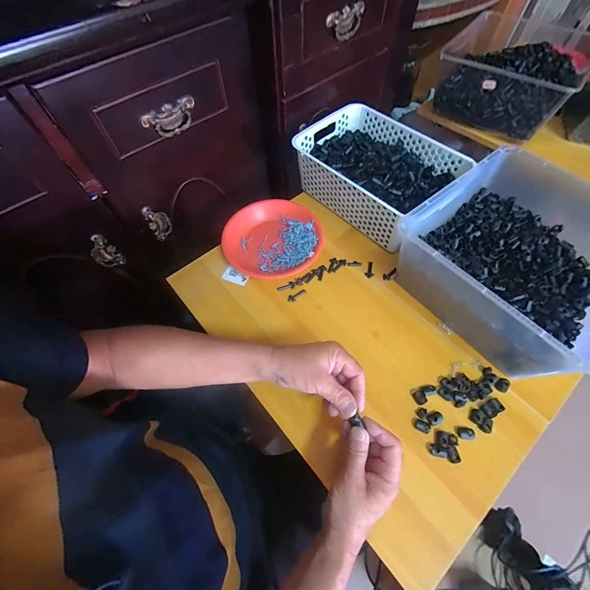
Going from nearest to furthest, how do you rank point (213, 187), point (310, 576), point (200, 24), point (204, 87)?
1. point (310, 576)
2. point (200, 24)
3. point (204, 87)
4. point (213, 187)

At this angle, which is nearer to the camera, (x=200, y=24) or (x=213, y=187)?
(x=200, y=24)

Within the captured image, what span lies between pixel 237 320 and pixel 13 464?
1.085 feet

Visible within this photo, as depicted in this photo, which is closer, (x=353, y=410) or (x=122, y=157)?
(x=353, y=410)

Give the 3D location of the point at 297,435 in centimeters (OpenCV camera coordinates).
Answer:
(0.3, 20.2, 42.0)

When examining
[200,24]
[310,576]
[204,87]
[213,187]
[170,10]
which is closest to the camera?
[310,576]

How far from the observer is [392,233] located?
1.746ft

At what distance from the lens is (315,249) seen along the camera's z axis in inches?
21.80

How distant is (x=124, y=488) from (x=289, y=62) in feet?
2.11

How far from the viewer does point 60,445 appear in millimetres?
234

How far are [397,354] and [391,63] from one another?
26.87 inches

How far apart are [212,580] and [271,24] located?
0.74 metres

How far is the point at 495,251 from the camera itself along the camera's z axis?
1.774ft

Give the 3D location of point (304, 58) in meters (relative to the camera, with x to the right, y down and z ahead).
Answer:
(0.017, -0.423, 0.523)

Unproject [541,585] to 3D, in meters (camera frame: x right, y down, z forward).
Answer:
(0.415, 0.489, 0.491)

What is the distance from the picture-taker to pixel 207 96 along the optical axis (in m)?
0.47

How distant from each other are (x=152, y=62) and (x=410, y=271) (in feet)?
1.60

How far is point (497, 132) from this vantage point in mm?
738

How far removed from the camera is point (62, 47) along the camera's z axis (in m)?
0.33

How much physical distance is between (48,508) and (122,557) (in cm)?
7.0

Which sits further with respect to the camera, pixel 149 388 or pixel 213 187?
pixel 213 187

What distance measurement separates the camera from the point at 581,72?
30.12 inches

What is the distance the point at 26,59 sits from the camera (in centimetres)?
32.0
